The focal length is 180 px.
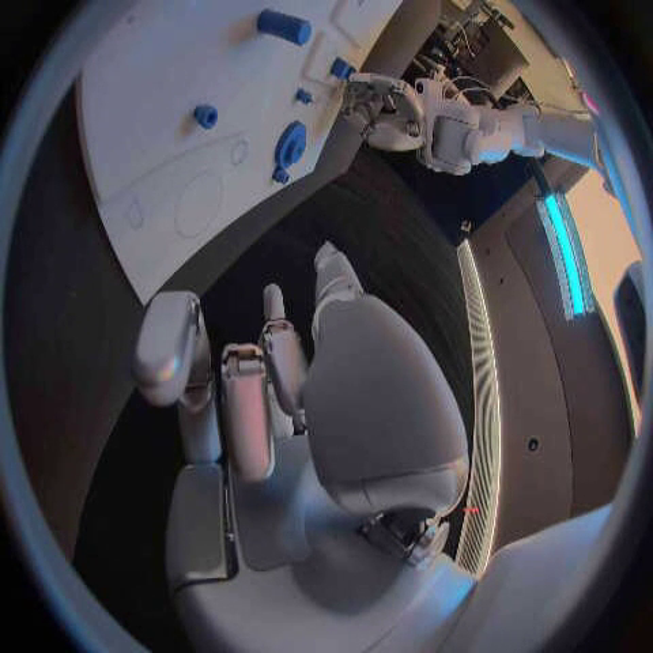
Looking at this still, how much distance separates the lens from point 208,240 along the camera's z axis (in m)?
0.196

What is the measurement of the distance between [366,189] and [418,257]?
2.306 ft

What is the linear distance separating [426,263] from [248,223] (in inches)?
66.81

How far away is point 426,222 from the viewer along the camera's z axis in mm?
1958

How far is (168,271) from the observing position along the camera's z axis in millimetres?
154

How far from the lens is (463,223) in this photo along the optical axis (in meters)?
2.043

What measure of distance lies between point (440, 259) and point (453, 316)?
0.600 metres

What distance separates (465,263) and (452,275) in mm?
542

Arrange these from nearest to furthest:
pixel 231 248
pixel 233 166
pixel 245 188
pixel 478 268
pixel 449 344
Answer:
pixel 233 166, pixel 245 188, pixel 231 248, pixel 449 344, pixel 478 268

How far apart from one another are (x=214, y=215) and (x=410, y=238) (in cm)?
175.4

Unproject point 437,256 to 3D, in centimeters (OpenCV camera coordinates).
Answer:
(126.6, -60.4, 171.5)

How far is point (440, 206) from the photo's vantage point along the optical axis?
208.2cm

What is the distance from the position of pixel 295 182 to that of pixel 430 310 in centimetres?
130.3

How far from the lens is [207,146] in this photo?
110mm

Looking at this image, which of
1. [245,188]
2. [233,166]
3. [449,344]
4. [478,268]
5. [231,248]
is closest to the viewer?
[233,166]

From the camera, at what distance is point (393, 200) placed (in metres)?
1.720

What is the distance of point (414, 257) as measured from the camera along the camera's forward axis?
56.93 inches

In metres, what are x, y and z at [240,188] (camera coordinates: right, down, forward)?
(-0.101, -0.137, 0.192)

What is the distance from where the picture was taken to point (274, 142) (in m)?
0.187

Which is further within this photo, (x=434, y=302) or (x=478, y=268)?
(x=478, y=268)

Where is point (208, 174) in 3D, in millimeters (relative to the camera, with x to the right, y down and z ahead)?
(-107, -115, 134)

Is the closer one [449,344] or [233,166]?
[233,166]

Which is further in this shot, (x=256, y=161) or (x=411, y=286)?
(x=411, y=286)
